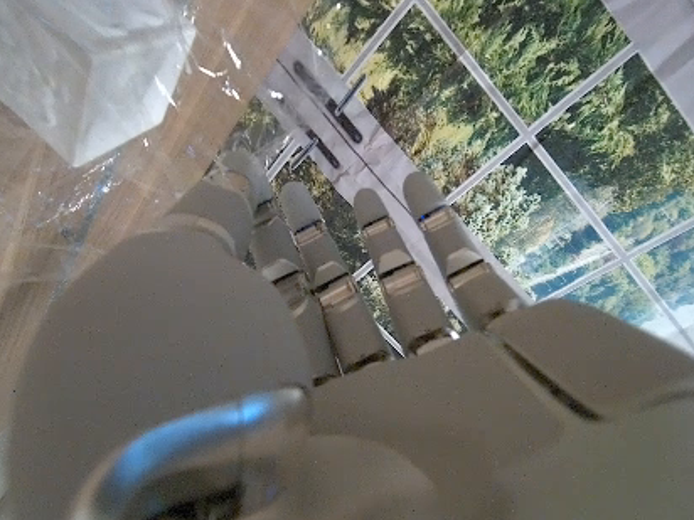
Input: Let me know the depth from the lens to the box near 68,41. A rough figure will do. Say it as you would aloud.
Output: five inches
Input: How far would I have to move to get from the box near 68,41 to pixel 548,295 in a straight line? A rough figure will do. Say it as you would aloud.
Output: twenty-three inches
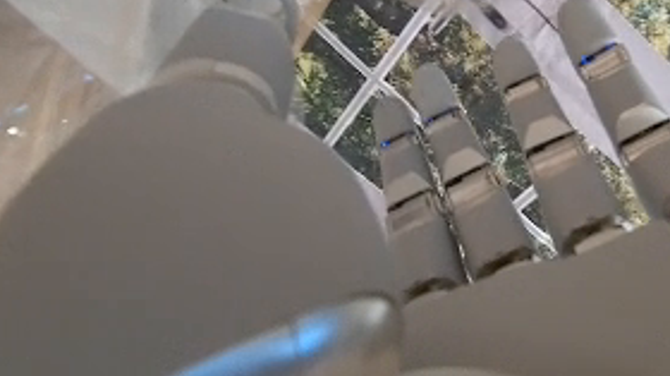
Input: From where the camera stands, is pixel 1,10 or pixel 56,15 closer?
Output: pixel 56,15
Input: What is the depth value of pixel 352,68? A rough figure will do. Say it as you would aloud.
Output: twenty-two inches
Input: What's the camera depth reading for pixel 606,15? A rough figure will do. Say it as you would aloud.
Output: sixteen inches
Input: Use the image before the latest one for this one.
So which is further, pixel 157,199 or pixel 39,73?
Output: pixel 157,199
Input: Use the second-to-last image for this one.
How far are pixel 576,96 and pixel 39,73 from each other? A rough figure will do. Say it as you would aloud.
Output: nineteen inches
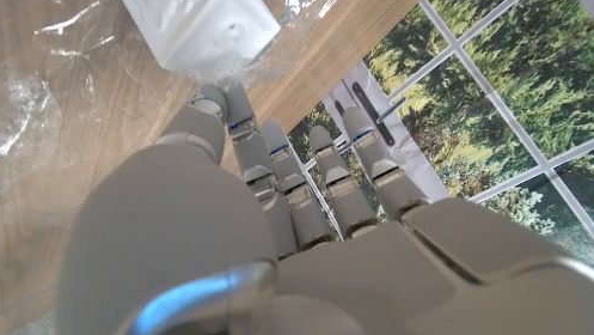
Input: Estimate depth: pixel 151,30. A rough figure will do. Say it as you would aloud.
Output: five inches
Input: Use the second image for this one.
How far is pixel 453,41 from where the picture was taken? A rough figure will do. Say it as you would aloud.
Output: twenty inches
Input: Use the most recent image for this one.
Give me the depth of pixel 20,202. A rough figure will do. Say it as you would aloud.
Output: nine inches
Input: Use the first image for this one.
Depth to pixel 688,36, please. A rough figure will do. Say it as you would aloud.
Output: fifteen inches
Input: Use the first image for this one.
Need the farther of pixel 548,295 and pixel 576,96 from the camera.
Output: pixel 548,295
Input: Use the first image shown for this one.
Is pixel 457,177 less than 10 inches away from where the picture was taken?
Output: no
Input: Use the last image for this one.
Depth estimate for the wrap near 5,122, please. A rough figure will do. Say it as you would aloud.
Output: six inches
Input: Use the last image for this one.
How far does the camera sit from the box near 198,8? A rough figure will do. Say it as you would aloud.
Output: four inches
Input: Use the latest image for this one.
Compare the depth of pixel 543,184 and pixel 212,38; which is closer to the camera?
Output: pixel 212,38
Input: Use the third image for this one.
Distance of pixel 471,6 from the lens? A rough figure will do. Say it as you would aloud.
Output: sixteen inches
